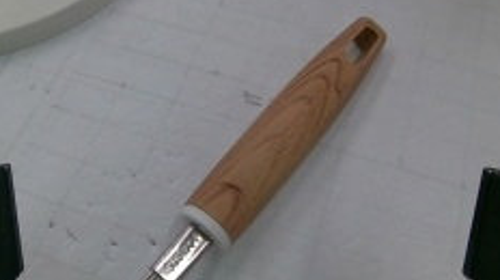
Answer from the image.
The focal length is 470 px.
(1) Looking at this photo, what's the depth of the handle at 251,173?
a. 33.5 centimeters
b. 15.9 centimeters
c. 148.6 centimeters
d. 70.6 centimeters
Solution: b.
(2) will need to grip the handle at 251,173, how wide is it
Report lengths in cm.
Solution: 2.2 centimeters
